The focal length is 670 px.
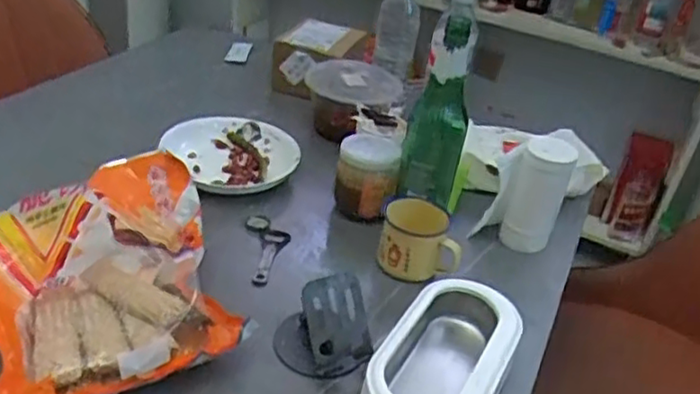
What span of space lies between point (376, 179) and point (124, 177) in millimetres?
281

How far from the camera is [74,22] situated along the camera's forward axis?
114.1 centimetres

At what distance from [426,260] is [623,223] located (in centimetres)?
149.3

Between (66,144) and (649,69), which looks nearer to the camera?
(66,144)

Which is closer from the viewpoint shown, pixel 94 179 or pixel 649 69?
pixel 94 179

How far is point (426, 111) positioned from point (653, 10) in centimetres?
149.3

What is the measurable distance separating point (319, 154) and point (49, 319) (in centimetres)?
48.2

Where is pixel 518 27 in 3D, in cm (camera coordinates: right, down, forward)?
(50.6, -50.9, 201.3)

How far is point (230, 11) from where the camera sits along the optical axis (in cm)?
207.7

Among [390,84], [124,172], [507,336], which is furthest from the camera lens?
[390,84]

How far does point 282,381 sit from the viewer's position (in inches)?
23.68

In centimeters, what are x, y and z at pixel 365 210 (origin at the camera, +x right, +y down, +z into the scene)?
(1.9, 1.7, 81.4)

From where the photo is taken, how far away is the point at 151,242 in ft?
2.06

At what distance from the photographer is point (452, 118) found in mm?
754

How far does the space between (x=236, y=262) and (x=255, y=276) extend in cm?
2.9

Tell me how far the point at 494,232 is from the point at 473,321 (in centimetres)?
21.8

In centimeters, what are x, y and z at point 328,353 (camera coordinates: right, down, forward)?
(-1.9, 13.9, 59.6)

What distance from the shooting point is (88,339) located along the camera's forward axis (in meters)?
0.56

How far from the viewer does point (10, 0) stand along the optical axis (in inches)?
41.79

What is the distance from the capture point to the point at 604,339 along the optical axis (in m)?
1.07

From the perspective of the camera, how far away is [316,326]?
23.51 inches

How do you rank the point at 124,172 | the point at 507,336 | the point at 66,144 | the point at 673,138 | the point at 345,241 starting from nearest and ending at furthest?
1. the point at 507,336
2. the point at 124,172
3. the point at 345,241
4. the point at 66,144
5. the point at 673,138

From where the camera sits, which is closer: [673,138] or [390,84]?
[390,84]
